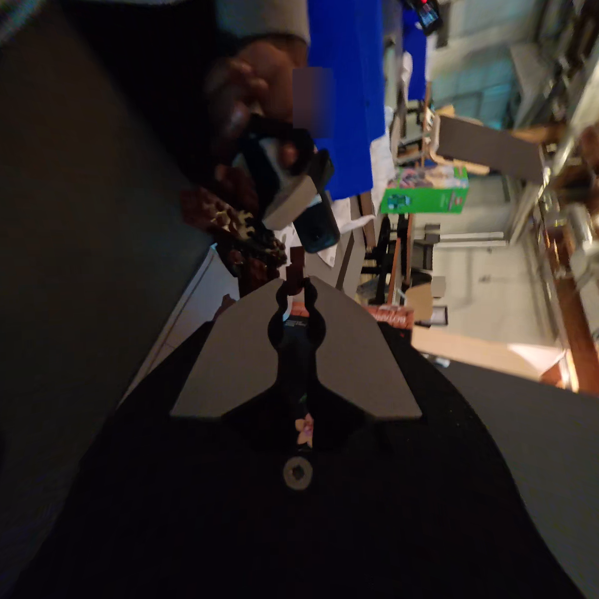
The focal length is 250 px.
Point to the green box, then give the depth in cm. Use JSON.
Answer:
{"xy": [424, 191], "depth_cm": 82.9}

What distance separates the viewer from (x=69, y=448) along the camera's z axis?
0.160 metres

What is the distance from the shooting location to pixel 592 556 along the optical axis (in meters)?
0.283

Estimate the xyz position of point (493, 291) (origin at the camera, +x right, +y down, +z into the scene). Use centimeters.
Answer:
(369.1, -15.7, 477.6)

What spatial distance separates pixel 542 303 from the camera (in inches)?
170.72

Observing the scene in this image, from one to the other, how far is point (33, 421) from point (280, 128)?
0.234 m

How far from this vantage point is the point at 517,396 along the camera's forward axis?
375mm

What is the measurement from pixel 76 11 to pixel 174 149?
79 mm

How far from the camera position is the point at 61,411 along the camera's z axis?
0.510ft

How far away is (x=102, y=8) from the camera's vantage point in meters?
0.155

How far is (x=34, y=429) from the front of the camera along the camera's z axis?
0.475 feet

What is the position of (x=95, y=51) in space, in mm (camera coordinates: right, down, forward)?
(-126, -154, 156)

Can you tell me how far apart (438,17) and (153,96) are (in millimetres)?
730

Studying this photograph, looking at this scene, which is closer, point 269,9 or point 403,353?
point 403,353

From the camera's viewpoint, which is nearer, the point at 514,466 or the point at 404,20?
the point at 514,466

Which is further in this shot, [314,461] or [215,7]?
[215,7]

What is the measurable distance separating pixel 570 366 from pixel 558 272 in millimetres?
1397

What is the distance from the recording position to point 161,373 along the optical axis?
0.244 feet
